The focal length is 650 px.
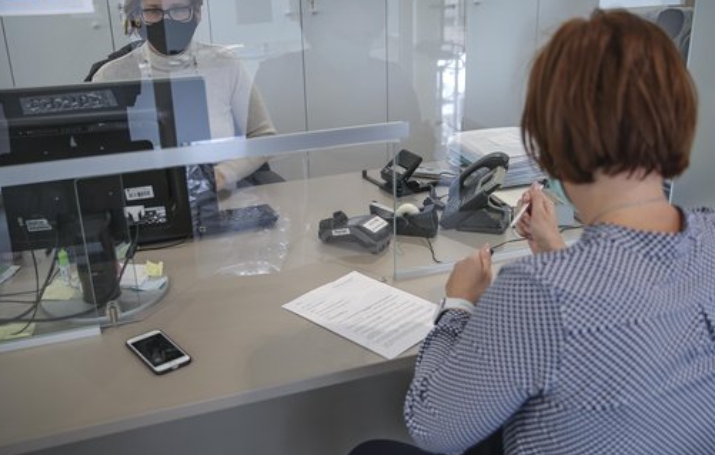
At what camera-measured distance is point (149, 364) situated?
123cm

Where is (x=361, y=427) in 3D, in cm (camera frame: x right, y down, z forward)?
(1, 52, 174)

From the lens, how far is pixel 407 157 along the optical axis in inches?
73.1

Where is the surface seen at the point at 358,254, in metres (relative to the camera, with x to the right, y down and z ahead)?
(0.00, 0.07, 1.65)

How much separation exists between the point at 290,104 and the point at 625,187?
75.7 inches

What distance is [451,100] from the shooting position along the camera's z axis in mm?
2314

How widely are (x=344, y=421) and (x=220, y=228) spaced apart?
60 cm

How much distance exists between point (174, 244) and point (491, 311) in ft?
3.43

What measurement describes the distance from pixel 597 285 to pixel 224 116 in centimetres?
128

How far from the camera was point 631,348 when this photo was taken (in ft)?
2.68

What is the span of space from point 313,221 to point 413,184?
363 millimetres

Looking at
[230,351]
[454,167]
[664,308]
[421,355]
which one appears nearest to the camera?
[664,308]

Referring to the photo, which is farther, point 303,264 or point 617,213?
point 303,264

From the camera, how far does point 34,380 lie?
1.21 meters

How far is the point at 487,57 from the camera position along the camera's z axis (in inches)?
104

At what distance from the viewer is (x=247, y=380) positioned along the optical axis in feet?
3.85

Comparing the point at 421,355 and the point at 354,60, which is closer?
the point at 421,355

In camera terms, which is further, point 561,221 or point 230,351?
point 561,221

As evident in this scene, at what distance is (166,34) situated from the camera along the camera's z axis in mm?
1970

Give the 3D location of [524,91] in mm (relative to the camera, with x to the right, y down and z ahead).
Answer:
(248, -201, 951)

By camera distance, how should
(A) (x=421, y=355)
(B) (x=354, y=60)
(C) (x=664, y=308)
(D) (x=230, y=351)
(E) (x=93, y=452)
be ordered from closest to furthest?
1. (C) (x=664, y=308)
2. (A) (x=421, y=355)
3. (D) (x=230, y=351)
4. (E) (x=93, y=452)
5. (B) (x=354, y=60)

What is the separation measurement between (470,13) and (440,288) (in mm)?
1829

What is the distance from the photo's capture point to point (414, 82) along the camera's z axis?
2421 millimetres
